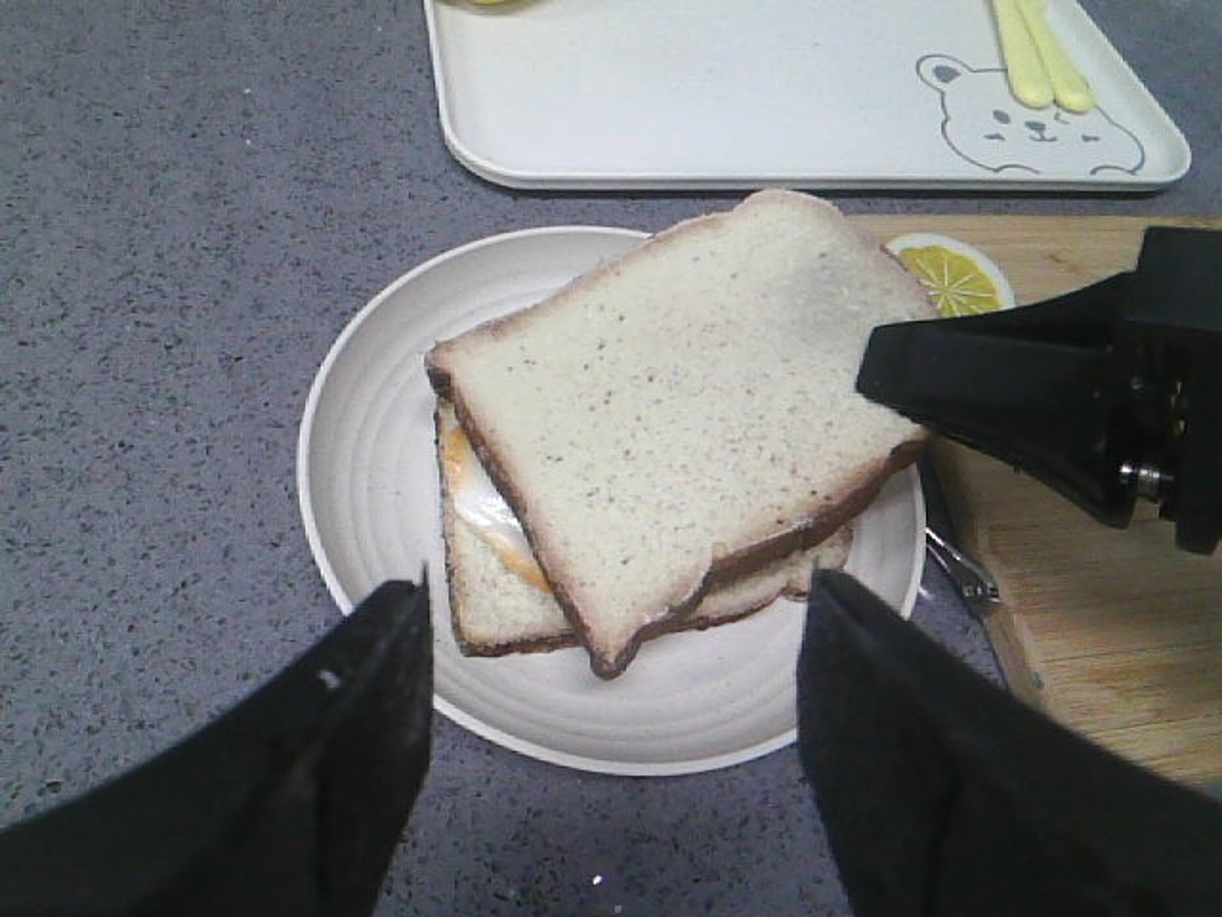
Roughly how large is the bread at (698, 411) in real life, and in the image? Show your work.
True size ~ 14.3 cm
Edge pixels: (517, 515), (919, 287)
Size in pixels = sqrt((919 - 517)**2 + (515 - 287)**2) = 462 px
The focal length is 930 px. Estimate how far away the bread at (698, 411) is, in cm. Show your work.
Distance from the camera = focal length * true size / size in pixels = 930 * 14.3 / 462 = 28.8 cm
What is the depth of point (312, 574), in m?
0.284
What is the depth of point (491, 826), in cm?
25.3
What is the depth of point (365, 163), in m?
0.389
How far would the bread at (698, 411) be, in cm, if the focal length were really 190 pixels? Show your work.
Distance from the camera = focal length * true size / size in pixels = 190 * 14.3 / 462 = 5.9 cm
